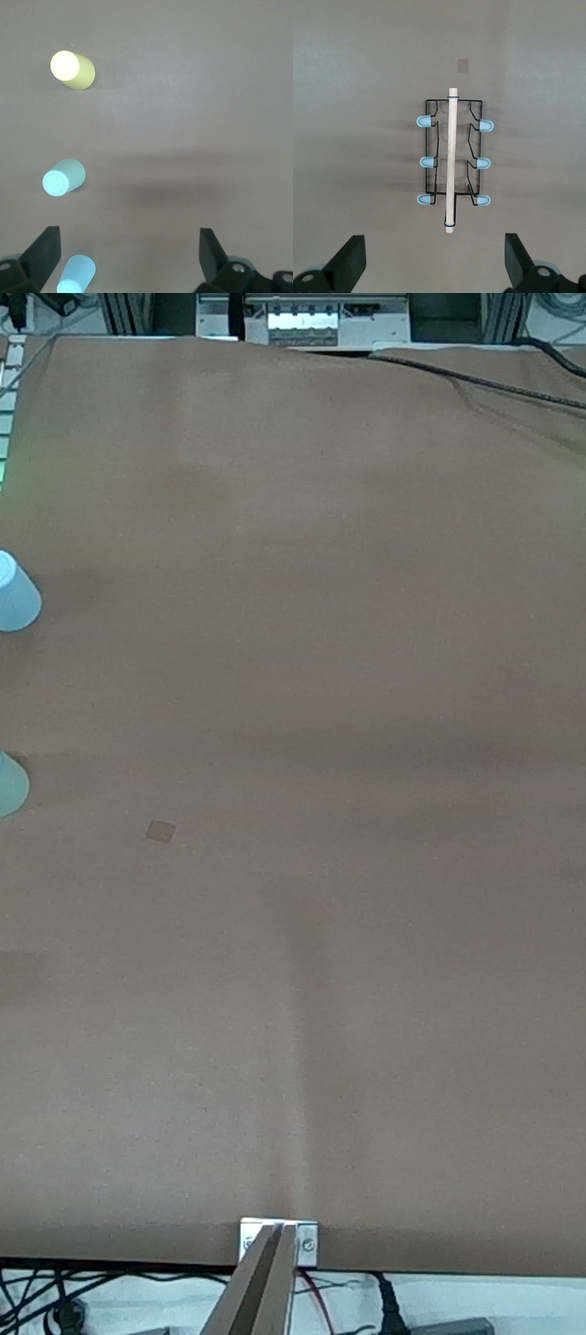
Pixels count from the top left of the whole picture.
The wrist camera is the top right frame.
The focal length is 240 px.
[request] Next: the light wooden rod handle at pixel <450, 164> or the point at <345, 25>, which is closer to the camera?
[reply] The light wooden rod handle at pixel <450, 164>
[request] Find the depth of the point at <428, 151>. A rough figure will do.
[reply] 58 centimetres
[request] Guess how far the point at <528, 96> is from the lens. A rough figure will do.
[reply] 54 centimetres
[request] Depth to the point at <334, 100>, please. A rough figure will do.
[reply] 57 centimetres
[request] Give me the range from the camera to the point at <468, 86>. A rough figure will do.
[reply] 54 centimetres
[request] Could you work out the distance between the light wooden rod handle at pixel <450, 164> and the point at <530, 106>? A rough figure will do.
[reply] 26 centimetres
